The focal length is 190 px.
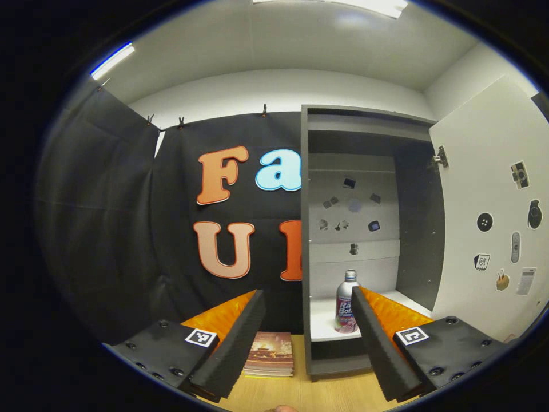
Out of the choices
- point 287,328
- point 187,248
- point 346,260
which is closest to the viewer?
point 346,260

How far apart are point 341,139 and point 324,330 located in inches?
22.55

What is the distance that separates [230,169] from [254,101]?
0.90m

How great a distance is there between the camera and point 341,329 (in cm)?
32.4

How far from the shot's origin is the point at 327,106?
0.37 meters

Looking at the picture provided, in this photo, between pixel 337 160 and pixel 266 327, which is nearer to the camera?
pixel 337 160

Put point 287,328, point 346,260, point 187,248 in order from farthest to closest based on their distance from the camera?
point 187,248 > point 287,328 > point 346,260

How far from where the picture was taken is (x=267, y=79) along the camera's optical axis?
1.34 metres

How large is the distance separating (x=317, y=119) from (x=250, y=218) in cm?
57.8

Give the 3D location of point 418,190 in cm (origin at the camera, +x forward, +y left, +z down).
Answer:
(43.8, -44.5, -5.9)

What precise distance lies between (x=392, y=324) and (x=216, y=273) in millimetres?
890

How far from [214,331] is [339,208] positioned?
60.5 centimetres

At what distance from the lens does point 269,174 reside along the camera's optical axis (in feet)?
2.80

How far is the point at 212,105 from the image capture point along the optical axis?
1364 millimetres

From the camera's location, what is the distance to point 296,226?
784 millimetres

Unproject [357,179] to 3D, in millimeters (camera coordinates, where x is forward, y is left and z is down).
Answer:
(624, -305, -112)

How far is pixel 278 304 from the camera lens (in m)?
0.75

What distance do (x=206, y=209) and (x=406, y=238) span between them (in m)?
0.89

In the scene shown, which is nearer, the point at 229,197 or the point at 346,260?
the point at 346,260

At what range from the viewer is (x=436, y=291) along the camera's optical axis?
11.54 inches

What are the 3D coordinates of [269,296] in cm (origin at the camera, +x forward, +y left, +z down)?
(76.4, 3.9, 47.6)

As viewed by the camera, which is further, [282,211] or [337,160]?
[282,211]

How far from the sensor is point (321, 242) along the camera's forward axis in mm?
608
